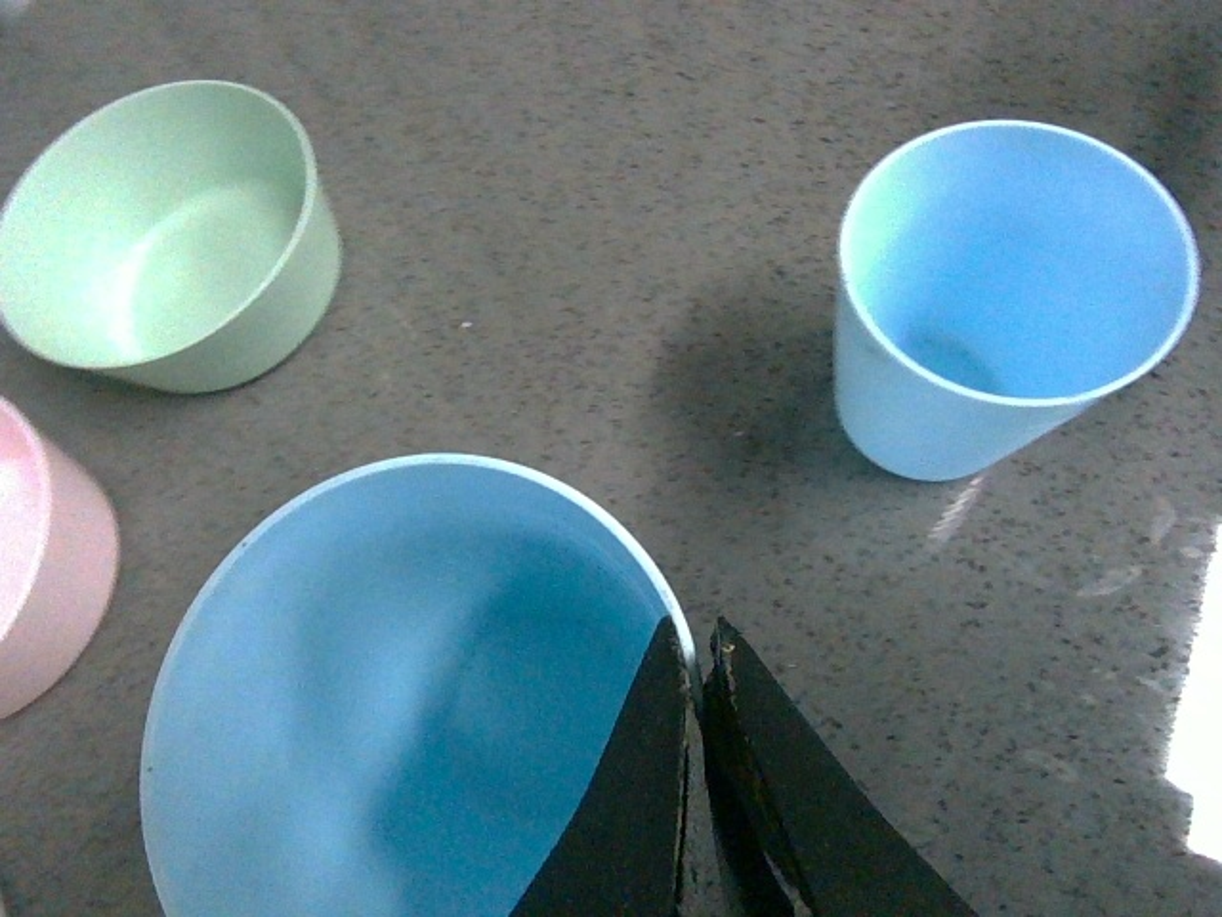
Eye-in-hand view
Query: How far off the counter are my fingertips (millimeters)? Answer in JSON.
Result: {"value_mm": 133}
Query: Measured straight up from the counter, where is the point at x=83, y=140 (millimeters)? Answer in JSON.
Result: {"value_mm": 40}
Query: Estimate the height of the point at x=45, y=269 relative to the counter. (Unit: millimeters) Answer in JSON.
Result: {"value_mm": 35}
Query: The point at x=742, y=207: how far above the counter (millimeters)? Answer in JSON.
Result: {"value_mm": 0}
